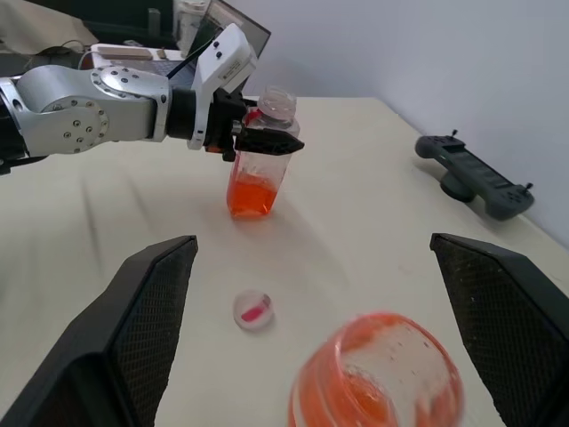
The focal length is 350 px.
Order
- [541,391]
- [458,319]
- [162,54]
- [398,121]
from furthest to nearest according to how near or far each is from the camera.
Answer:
[162,54] > [398,121] > [458,319] > [541,391]

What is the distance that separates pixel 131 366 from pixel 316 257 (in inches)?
14.70

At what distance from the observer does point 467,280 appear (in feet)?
0.282

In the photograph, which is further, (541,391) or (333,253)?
(333,253)

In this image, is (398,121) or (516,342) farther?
(398,121)

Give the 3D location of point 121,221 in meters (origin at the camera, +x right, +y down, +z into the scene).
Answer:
(-0.178, 0.009, 0.393)

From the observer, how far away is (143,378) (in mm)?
65

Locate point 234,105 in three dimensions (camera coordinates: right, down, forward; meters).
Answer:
(-0.044, -0.107, 0.346)

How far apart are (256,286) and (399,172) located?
0.396 m

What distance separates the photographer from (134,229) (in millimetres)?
389

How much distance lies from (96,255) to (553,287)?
1.225ft

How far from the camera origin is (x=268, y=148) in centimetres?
37.3

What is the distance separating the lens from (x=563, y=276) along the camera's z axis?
0.517 m

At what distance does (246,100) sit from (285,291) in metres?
0.207

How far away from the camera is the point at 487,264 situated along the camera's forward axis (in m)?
0.078

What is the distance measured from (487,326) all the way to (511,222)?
0.632 m

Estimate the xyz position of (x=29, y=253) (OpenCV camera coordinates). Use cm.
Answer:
(-24.3, 3.8, 33.8)

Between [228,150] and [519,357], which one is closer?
[519,357]

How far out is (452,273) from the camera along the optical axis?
0.308 ft

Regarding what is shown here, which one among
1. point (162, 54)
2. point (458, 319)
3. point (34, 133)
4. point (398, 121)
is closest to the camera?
point (458, 319)

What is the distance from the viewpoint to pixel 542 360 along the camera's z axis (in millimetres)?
61

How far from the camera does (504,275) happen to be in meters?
0.072

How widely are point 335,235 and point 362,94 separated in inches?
23.80
